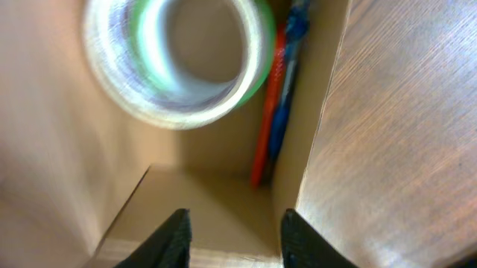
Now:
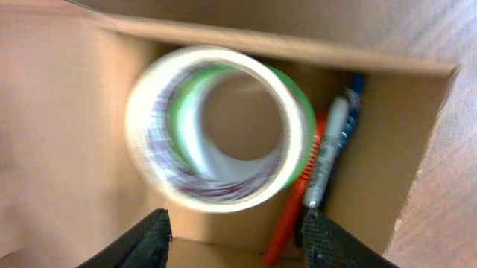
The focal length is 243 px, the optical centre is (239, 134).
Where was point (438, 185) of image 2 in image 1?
[411, 96]
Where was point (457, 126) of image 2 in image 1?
[431, 34]
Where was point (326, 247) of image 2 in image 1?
on the gripper
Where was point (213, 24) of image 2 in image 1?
out of view
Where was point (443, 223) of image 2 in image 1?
[415, 132]
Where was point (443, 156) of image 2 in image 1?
[417, 66]
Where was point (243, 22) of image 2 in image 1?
out of view
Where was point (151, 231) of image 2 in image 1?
on the gripper
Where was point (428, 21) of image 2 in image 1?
out of view
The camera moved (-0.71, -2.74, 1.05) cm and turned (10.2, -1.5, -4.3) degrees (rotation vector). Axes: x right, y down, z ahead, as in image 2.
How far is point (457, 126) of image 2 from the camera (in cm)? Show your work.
Same point in image 1: (431, 34)
Lens distortion: small
Without the rotation = (431, 34) rotated by (-10.2, 1.5, 4.3) degrees = (437, 94)
Parallax in y = 94 - 126 = -32 px
Pixels from centre = 94 - 134 = -40 px
Depth = (focal length * move down - pixels from centre * move ahead) / parallax = (243 * (-2.74) - (-40) * 1.05) / (-32) = (-665.82 - (-42)) / (-32) = -623.82 / (-32) = 19.5 cm
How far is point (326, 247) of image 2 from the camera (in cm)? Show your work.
Same point in image 1: it moves with the camera, so can't triangulate
Estimated depth: about 7.3 cm
